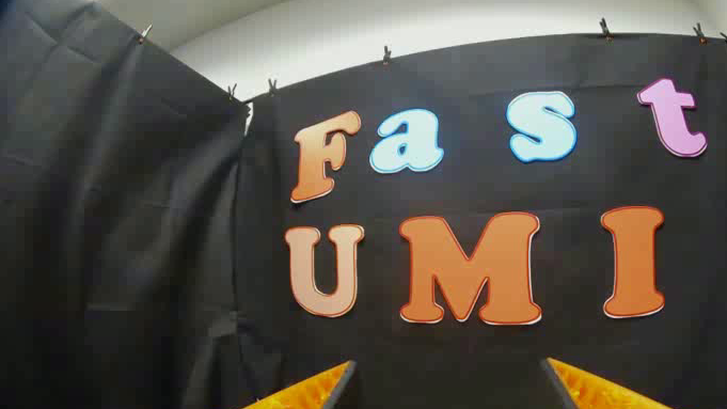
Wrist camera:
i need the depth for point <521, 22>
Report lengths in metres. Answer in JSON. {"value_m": 1.263}
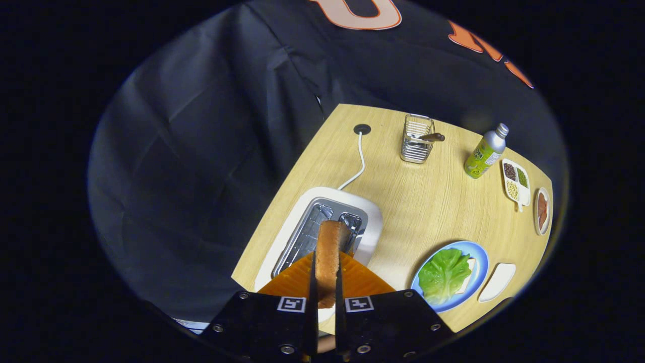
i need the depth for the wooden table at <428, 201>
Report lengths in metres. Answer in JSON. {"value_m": 0.339}
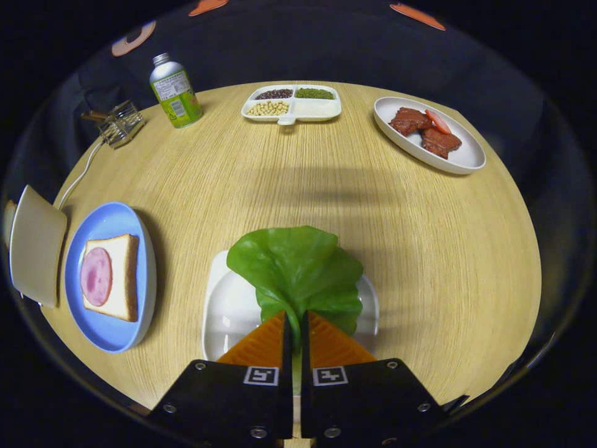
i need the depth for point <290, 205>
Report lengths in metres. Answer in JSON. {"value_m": 0.211}
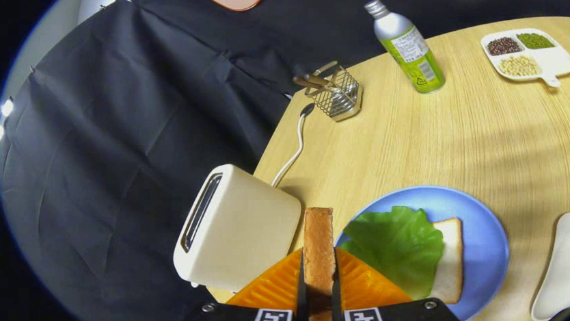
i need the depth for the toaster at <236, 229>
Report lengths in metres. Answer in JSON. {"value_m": 0.304}
